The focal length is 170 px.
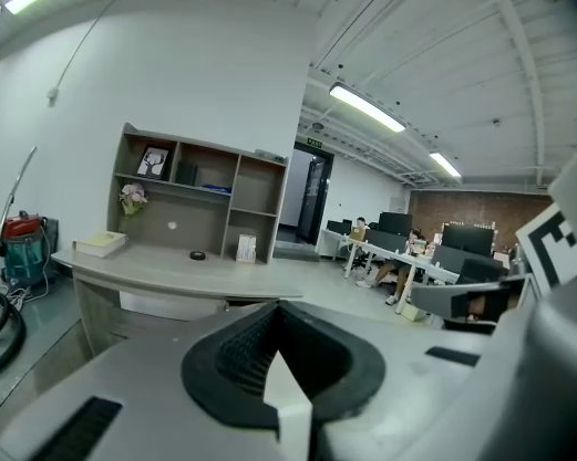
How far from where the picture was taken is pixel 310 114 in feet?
8.242

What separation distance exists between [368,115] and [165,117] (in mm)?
2925

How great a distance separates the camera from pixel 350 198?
13.959ft

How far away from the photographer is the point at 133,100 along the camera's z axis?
58.4 cm

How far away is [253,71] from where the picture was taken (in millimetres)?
800

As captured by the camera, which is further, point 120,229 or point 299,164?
point 299,164

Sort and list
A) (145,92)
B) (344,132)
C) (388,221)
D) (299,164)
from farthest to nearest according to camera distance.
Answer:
1. (299,164)
2. (344,132)
3. (388,221)
4. (145,92)

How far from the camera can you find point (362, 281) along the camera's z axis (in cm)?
293.6

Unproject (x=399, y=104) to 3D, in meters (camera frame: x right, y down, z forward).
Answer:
(1.682, -1.820, 1.877)

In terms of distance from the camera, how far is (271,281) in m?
0.716

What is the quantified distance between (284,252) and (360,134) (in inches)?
112.14

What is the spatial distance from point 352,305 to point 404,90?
2.927 meters

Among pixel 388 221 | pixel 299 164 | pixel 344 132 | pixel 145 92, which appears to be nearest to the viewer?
pixel 145 92

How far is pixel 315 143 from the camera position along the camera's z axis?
315.4 cm

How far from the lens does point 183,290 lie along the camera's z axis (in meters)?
0.477

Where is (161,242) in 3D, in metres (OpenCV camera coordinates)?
(-0.714, 0.077, 0.792)

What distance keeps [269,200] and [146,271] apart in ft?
2.383

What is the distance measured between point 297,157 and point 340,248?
2.632 meters

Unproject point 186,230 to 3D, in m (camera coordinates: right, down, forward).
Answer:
(-0.572, 0.005, 0.844)

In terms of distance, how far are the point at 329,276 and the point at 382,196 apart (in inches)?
124.41

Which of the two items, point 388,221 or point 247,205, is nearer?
point 247,205

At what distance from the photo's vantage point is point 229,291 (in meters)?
0.542
